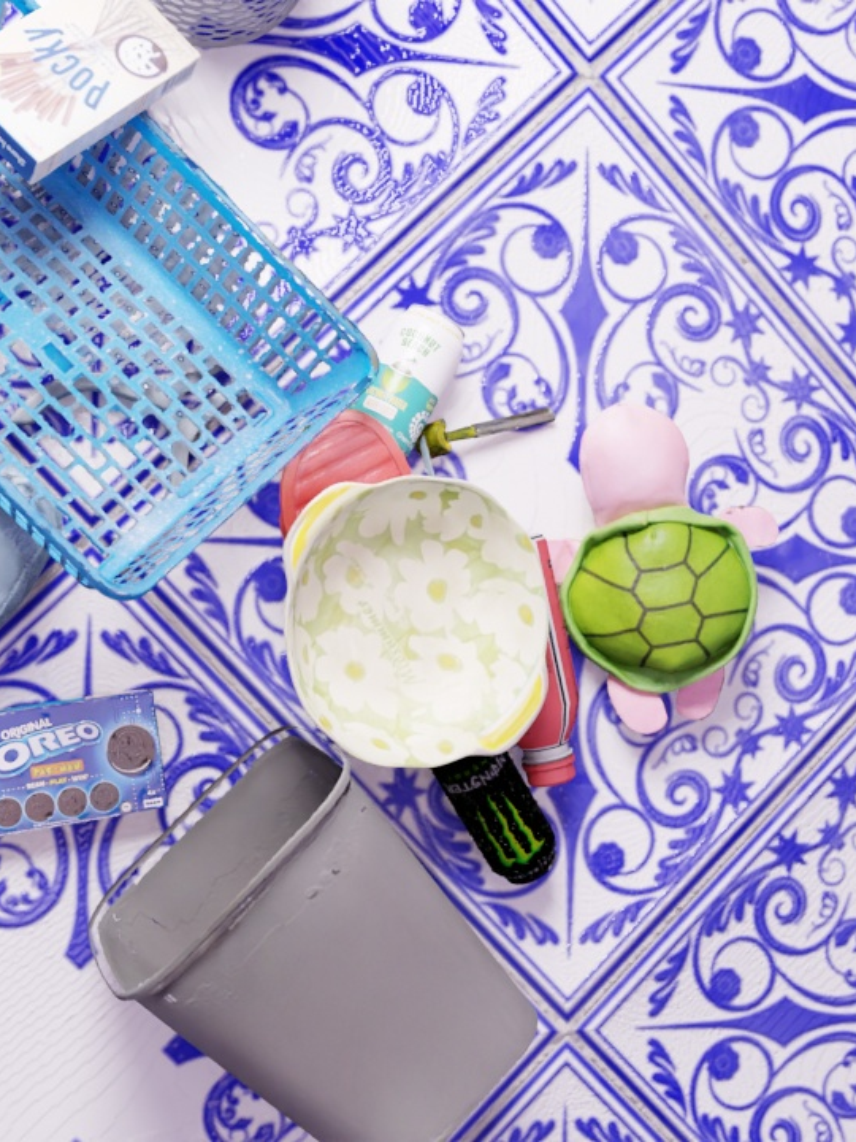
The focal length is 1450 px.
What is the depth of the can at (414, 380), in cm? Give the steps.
Edges: (441, 313), (381, 424)
Physical size parallel to the image plane ~ 8.8 cm
Apparent size = sqrt((441 - 381)**2 + (424 - 313)**2) = 126 px
Depth = focal length * physical size / apparent size = 1450 * 8.8 / 126 = 101.3 cm
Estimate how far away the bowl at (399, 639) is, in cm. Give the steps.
Edges: (412, 473), (412, 769)
Physical size parallel to the image plane ~ 19.3 cm
Apparent size = 769 - 473 = 296 px
Depth = focal length * physical size / apparent size = 1450 * 19.3 / 296 = 94.5 cm
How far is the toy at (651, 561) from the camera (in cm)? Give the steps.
Edges: (642, 405), (642, 734)
Physical size parallel to the image plane ~ 23.6 cm
Apparent size = 734 - 405 = 329 px
Depth = focal length * physical size / apparent size = 1450 * 23.6 / 329 = 104.0 cm
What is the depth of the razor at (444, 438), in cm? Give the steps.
Edges: (417, 446), (554, 412)
Physical size parallel to the image plane ~ 10.2 cm
Apparent size = sqrt((554 - 417)**2 + (446 - 412)**2) = 141 px
Depth = focal length * physical size / apparent size = 1450 * 10.2 / 141 = 104.9 cm
